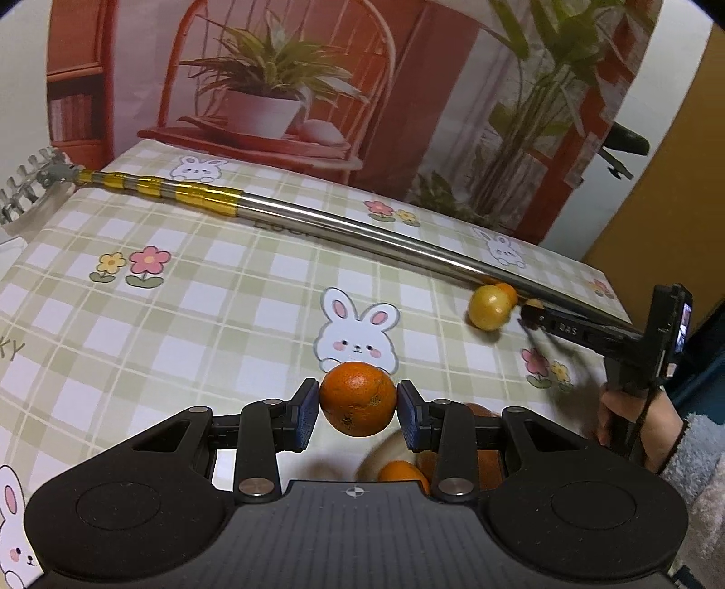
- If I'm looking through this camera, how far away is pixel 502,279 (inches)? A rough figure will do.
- About 15 inches
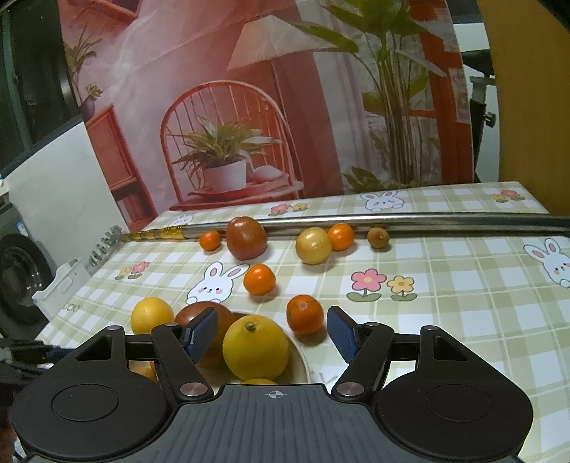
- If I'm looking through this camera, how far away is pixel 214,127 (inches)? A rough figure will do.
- About 27 inches
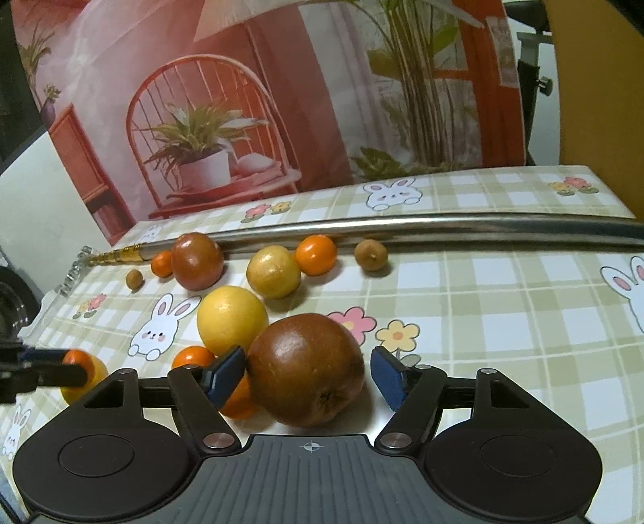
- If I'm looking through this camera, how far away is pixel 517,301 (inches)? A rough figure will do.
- About 7 inches
